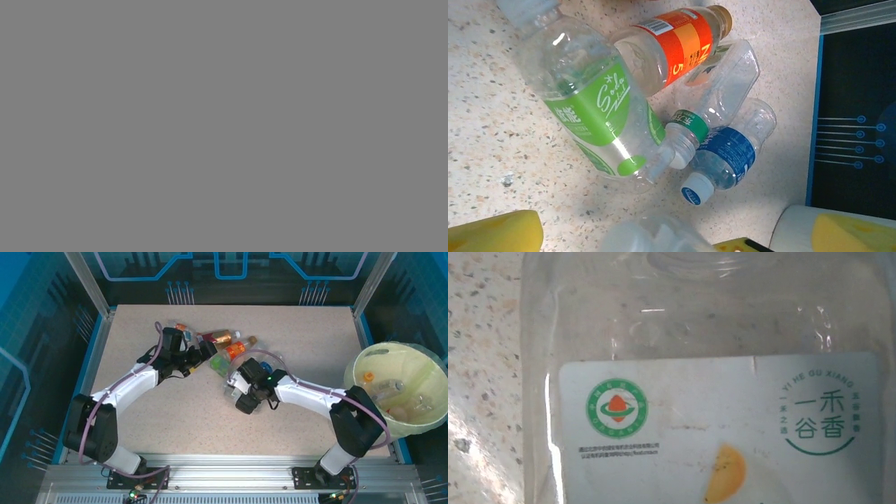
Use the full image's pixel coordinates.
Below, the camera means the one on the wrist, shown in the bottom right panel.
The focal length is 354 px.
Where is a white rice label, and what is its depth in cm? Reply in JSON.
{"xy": [719, 469], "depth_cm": 6.6}
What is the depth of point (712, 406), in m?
0.07
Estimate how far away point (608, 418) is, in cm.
6.5
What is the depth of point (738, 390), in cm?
6.7
